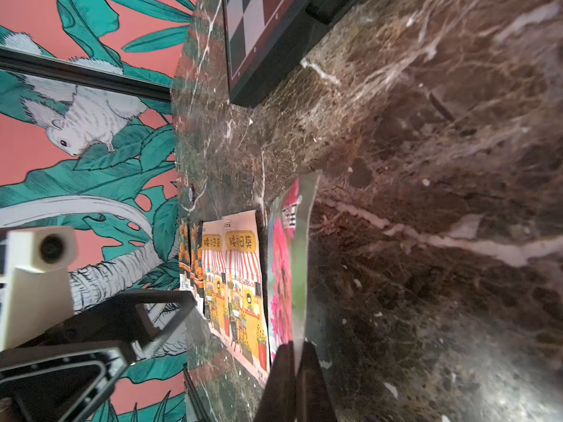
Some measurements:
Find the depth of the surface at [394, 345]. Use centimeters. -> 12.1 centimetres
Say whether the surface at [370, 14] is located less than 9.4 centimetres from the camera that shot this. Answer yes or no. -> No
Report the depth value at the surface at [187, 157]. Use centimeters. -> 51.5 centimetres
